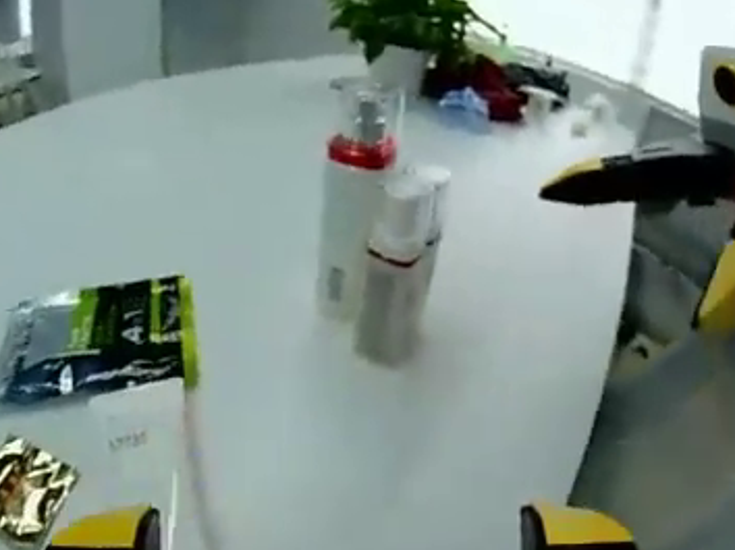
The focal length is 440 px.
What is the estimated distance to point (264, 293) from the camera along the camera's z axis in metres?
0.336

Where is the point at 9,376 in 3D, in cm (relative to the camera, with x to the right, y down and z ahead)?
(-24.7, 6.4, 22.4)

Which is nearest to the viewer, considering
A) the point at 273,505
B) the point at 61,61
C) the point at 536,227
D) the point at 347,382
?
the point at 273,505

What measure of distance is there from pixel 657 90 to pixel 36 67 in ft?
11.735

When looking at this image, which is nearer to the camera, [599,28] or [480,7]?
[599,28]

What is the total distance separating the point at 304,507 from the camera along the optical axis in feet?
0.658

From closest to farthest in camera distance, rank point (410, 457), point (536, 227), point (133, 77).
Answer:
point (410, 457), point (536, 227), point (133, 77)

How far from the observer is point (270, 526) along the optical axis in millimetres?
189

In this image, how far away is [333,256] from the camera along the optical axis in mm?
294

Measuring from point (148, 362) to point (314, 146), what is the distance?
17.86 inches

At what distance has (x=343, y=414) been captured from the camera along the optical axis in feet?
0.833

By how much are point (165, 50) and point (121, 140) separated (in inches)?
120.33

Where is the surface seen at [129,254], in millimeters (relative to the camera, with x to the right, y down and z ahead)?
(-214, -23, 357)

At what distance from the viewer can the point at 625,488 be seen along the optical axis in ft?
0.732

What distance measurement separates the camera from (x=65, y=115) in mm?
770

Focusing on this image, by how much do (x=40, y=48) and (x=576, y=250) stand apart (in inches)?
119.60

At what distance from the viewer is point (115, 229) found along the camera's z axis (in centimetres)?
39.0

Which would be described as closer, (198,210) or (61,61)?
(198,210)

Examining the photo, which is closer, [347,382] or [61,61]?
[347,382]

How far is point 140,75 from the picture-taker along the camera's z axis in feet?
8.088

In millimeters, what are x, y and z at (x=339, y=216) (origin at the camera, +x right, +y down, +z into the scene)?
(-17, -37, 277)

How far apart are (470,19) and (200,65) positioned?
2681 mm

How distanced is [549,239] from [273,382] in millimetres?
371
